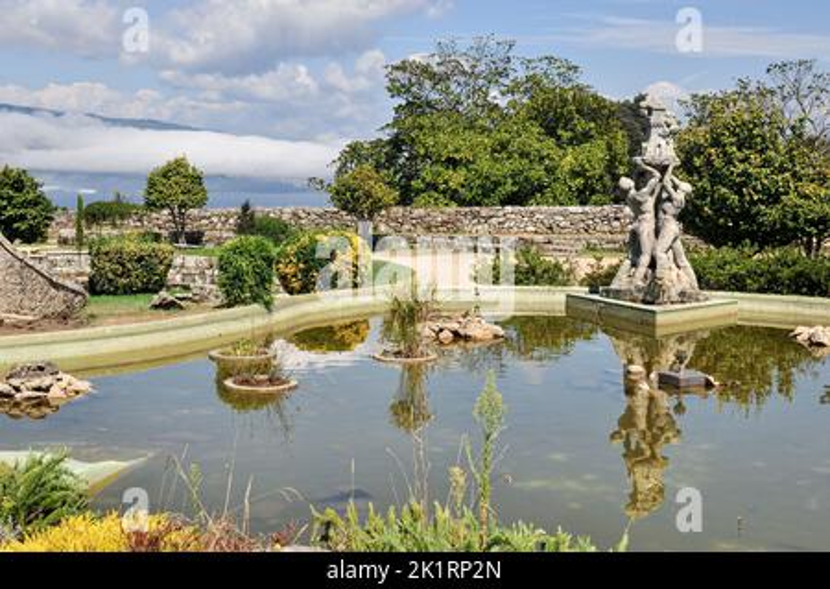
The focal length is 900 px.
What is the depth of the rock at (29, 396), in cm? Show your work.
Edge pixels: (14, 397), (47, 395)
Actual span ≈ 34.9 cm
Span in pixels = sqrt((47 - 14)^2 + (397 - 395)^2) = 33 px
Depth = focal length * actual span / span in pixels = 900 * 34.9 / 33 = 951.8 cm
